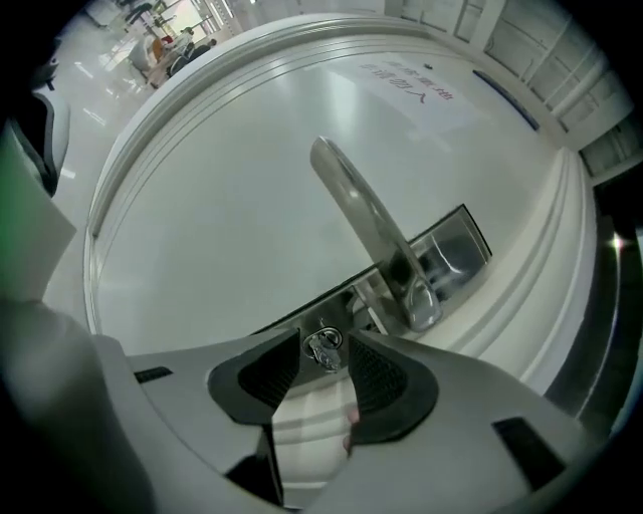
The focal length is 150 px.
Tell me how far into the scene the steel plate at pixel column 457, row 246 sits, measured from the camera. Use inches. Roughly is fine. Roughly 5 inches
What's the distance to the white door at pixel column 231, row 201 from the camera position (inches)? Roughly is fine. Roughly 7 inches
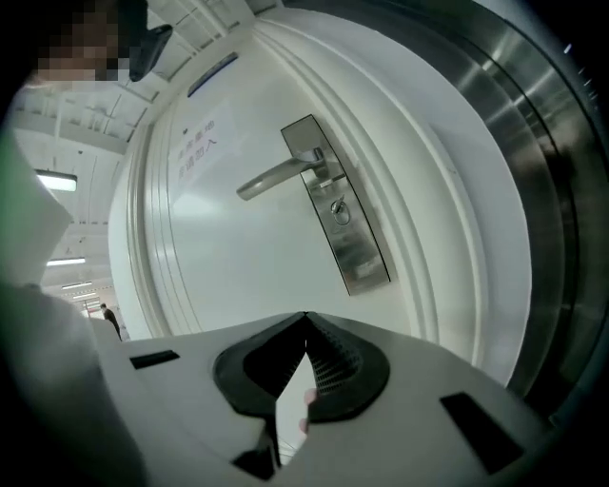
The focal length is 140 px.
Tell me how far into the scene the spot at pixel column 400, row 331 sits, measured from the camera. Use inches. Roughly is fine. Roughly 8 inches
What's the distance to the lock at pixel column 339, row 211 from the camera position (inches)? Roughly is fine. Roughly 8 inches
